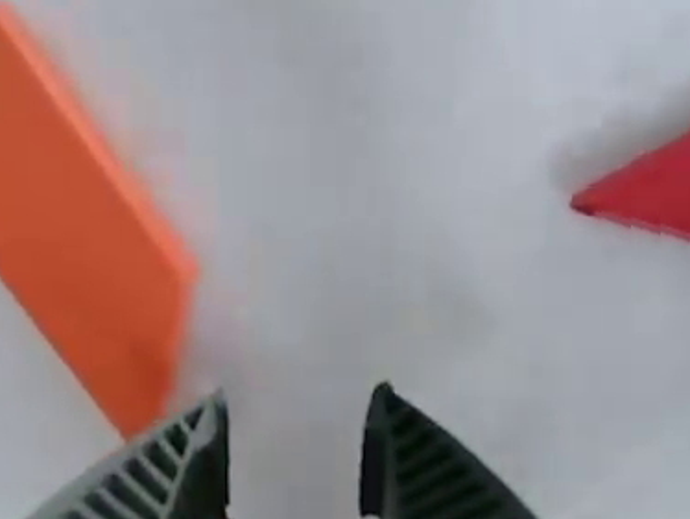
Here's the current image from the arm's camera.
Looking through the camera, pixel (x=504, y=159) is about 14 cm away.
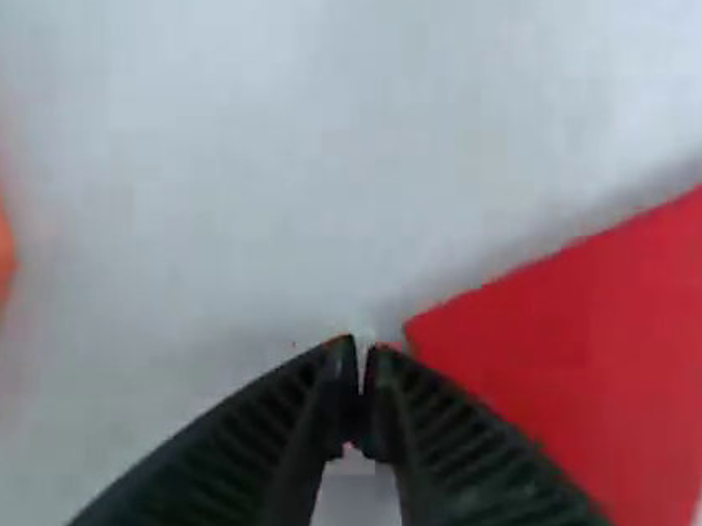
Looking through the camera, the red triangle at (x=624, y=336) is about 13 cm away.
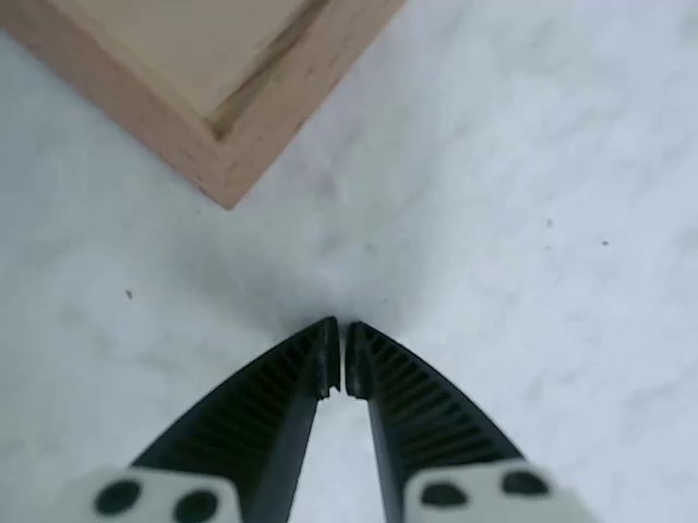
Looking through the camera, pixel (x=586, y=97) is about 10 cm away.
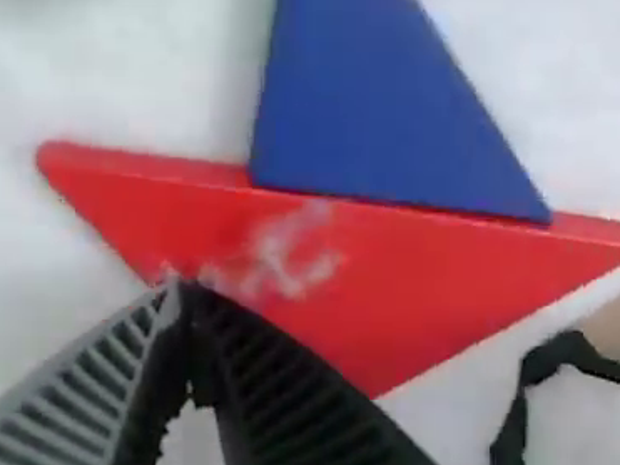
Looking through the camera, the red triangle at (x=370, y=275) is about 12 cm away.
